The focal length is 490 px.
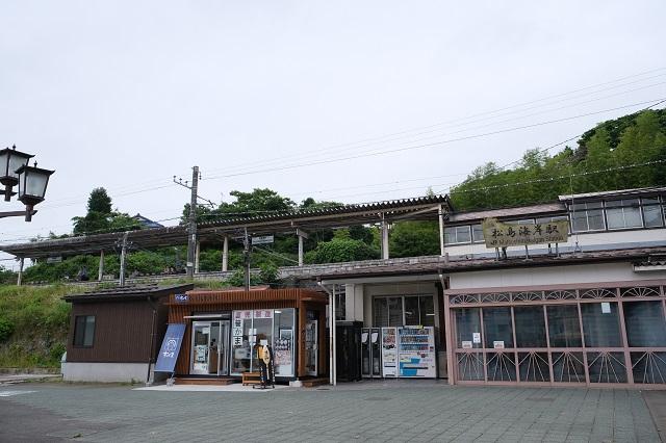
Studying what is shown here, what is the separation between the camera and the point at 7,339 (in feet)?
75.8

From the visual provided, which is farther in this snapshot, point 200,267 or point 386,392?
point 200,267

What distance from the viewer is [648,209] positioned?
875 inches

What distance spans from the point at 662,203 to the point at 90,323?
24.8 meters

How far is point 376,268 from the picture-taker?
15602 mm

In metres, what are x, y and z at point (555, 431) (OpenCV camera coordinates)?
(3.28, 3.09, 7.18)

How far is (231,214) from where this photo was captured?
41.9 metres

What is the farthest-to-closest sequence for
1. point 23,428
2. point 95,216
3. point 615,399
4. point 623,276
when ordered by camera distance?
1. point 95,216
2. point 623,276
3. point 615,399
4. point 23,428

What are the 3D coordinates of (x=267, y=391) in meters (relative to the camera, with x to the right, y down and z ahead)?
(-1.88, 4.91, 14.06)

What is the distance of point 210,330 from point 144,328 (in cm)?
262

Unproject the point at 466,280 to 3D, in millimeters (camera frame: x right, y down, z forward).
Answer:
(3906, 1717, 14227)

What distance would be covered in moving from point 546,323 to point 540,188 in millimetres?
17811

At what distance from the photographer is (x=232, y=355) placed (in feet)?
54.0

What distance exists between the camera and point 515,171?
105ft

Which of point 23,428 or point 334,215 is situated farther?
point 334,215

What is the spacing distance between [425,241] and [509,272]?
18195 mm

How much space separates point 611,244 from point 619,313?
11360 mm

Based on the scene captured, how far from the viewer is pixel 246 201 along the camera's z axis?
44.9 metres

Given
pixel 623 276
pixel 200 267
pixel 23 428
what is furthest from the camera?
pixel 200 267

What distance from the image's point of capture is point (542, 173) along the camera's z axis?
102 ft

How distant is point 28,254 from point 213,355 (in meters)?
29.0

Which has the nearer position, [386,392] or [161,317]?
[386,392]

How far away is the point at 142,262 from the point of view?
1528 inches
